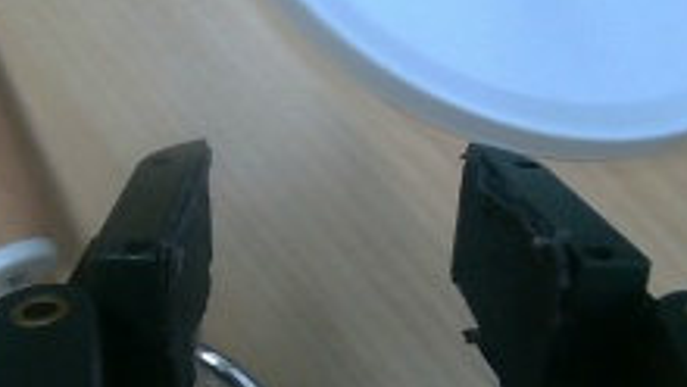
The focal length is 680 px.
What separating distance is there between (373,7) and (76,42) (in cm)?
8.4

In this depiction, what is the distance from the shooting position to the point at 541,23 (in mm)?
209

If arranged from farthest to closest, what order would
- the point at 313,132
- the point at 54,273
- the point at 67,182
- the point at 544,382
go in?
the point at 313,132 > the point at 67,182 > the point at 54,273 > the point at 544,382

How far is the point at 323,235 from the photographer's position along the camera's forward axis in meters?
0.18

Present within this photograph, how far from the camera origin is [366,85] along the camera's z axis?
0.650 feet

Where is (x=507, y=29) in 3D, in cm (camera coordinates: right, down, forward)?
(4.8, -4.9, 20.5)

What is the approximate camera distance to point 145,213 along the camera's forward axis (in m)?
0.08

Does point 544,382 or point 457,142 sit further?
point 457,142

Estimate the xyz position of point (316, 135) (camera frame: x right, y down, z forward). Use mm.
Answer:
(-8, -16, 190)

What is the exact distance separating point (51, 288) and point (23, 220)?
0.07 meters

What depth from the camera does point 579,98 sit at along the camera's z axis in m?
0.20

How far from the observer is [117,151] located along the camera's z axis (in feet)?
0.56

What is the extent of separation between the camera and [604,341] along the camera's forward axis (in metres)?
0.08

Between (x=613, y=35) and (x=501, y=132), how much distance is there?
5.1 centimetres

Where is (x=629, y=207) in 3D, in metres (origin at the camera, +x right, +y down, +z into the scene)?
(0.082, 0.004, 0.208)

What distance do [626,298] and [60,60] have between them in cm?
15.5

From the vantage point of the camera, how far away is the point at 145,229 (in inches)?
3.01

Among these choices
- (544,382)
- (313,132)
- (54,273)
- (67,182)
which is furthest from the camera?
(313,132)

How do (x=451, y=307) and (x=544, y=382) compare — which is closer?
(x=544, y=382)

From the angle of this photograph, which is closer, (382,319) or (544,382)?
(544,382)

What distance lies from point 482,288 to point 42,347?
5.9cm

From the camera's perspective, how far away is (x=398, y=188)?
0.19m

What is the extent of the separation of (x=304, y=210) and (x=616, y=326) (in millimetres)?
111
